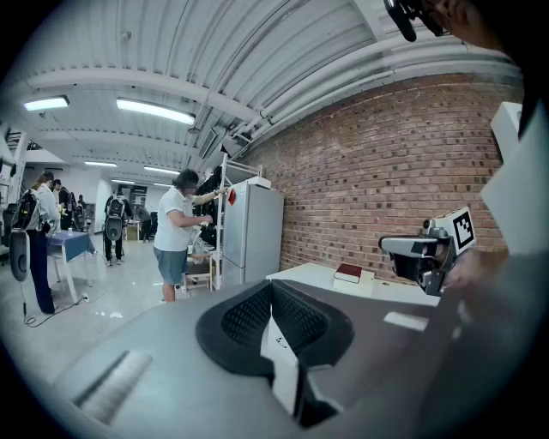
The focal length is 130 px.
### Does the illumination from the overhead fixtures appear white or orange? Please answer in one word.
White

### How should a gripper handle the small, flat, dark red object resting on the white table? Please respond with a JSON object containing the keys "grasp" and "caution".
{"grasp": "Close the jaws gently on two opposite edges and keep the object level while lifting.", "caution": "Avoid excessive force, and avoid striking the tabletop during the approach."}

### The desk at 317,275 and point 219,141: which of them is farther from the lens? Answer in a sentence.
Of the desk at 317,275 and point 219,141, the more remote from the camera is point 219,141.

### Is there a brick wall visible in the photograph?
Yes, a brick wall is visible.

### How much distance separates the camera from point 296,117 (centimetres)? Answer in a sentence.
The z-distance from the camera to point 296,117 is 153 cm.

